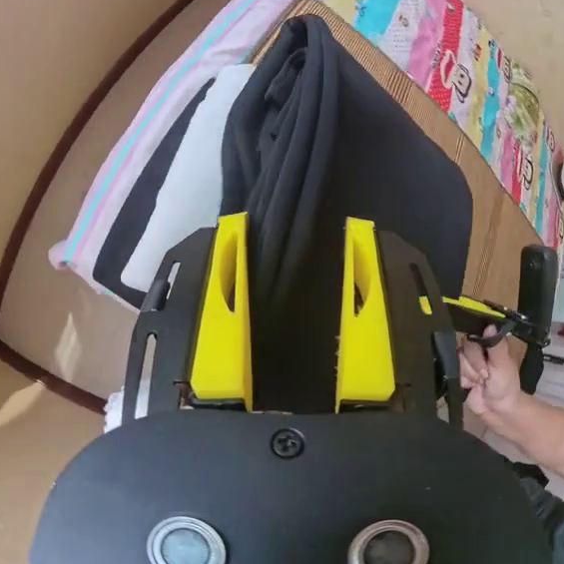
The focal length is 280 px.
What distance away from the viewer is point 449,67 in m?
0.626

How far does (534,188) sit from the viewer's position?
938 millimetres

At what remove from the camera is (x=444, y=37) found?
0.600m

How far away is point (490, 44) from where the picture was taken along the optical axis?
27.31 inches

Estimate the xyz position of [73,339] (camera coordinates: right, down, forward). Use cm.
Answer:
(-80.4, 26.1, 92.4)

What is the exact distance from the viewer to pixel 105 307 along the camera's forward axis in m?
0.946

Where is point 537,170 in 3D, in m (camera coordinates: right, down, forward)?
(1.266, -0.482, 0.940)

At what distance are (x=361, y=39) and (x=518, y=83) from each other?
970mm

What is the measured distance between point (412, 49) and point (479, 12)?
654 mm

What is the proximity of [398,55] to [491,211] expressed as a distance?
0.634m

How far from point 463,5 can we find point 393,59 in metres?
0.700

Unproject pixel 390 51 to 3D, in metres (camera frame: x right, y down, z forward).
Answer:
(0.289, -0.600, 0.536)

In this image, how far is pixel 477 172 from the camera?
29.15 inches

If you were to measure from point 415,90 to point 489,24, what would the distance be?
0.786 m

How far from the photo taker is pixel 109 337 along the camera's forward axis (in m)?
0.973

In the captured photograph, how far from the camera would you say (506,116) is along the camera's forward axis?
2.599 ft

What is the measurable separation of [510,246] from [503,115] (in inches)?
21.76

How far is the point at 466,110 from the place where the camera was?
680 mm
